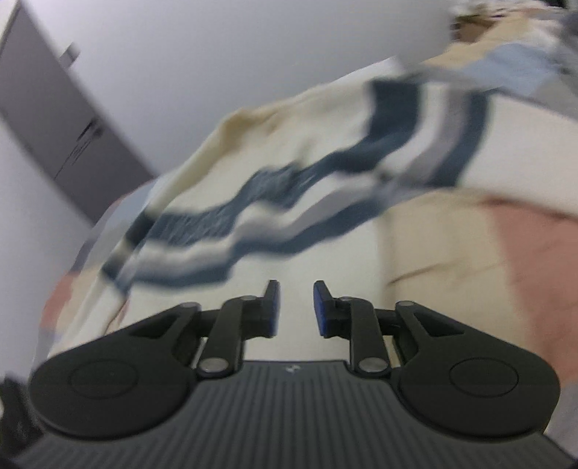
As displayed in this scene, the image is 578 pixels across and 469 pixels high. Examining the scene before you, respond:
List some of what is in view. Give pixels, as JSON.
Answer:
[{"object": "striped band", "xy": [254, 212]}, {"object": "grey cabinet door", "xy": [52, 116]}]

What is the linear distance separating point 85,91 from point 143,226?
126.8 cm

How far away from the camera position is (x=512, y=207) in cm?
22.5

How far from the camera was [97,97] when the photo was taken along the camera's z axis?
112.7 centimetres

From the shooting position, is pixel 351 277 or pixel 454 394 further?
pixel 351 277

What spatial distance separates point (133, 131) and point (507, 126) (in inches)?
64.70

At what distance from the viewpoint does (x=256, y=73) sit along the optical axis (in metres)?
1.038

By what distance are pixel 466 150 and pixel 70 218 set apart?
270.2cm

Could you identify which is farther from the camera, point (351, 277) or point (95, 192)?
point (95, 192)

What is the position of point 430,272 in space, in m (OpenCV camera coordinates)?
(0.136, 0.037, 0.238)

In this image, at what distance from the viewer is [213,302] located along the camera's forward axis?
1.074 ft

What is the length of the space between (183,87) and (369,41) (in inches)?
33.85

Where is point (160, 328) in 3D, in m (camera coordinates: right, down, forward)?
(-0.041, 0.030, 0.078)

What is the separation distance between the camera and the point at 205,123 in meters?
1.254

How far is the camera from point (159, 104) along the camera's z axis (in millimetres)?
1179

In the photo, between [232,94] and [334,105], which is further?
[232,94]

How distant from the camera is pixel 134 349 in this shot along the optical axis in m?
0.059

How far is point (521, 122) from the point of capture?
0.243m
